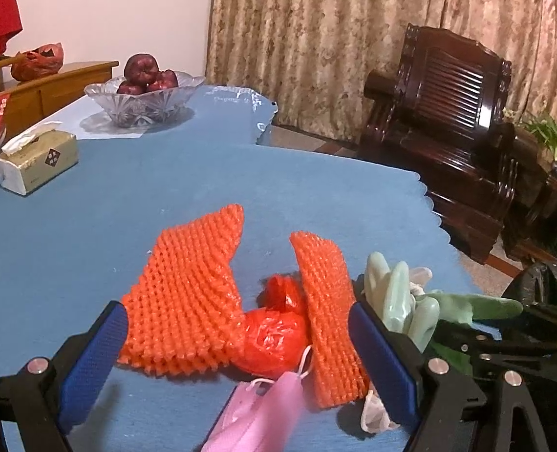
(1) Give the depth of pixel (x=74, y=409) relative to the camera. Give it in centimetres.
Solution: 5.5
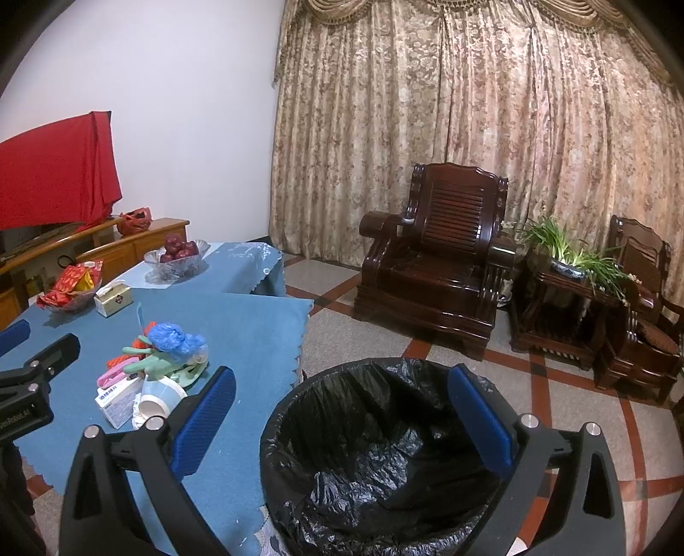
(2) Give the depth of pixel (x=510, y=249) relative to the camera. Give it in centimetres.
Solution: 101.5
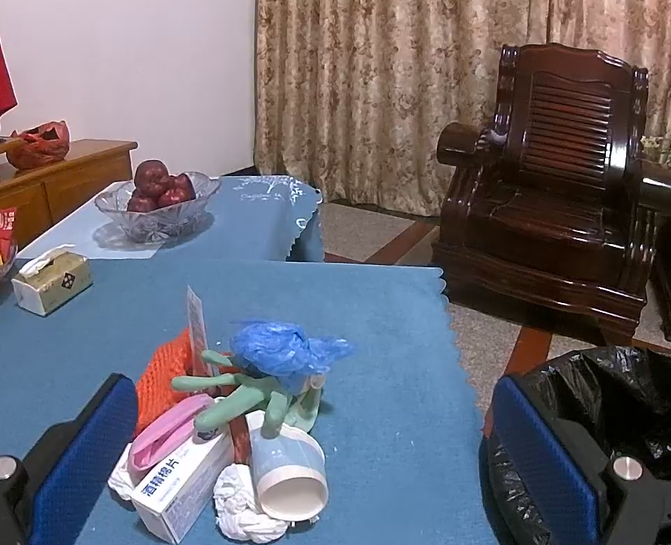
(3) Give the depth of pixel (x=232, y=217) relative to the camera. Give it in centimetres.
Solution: 91.7
